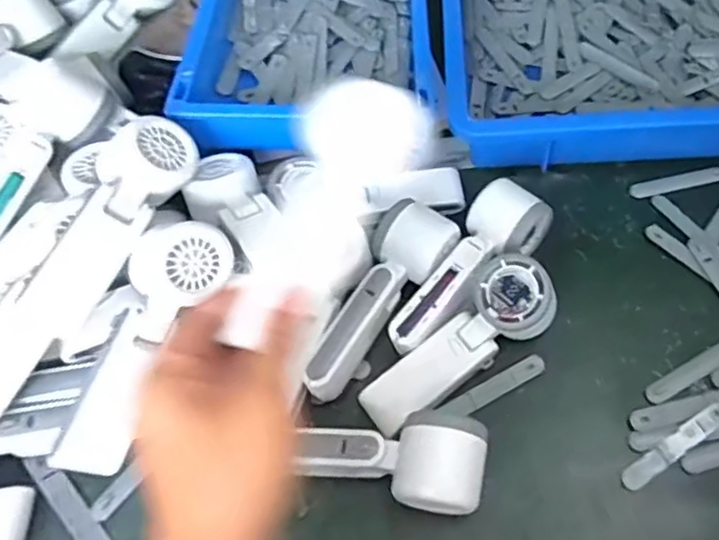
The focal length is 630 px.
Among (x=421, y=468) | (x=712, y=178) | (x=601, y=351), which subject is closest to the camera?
(x=421, y=468)

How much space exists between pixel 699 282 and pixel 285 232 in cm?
34.8

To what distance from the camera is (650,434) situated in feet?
1.489

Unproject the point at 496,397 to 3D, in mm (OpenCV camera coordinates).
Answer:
(108, 97, 489)

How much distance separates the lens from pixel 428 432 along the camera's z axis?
1.446ft

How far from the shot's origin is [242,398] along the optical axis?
0.332 m

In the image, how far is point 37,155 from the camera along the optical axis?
540mm

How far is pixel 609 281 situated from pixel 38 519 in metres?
0.450

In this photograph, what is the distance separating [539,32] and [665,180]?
0.207m

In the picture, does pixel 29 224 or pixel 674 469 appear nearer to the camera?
pixel 674 469

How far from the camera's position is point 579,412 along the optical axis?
47.1 cm

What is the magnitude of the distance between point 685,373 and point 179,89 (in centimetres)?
46.5

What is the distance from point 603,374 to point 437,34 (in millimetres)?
338

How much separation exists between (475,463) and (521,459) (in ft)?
0.165

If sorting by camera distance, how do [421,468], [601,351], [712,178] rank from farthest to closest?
[712,178] > [601,351] > [421,468]

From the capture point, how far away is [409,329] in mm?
488

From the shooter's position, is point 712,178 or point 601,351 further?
point 712,178

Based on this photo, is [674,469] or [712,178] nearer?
[674,469]

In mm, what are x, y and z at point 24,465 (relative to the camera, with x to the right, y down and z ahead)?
(-229, 133, 521)

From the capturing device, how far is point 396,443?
0.457 meters

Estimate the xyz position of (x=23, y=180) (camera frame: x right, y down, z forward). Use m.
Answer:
(-0.252, -0.074, 0.537)

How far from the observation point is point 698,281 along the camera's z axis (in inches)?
19.70

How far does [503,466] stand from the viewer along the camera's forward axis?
0.466 m
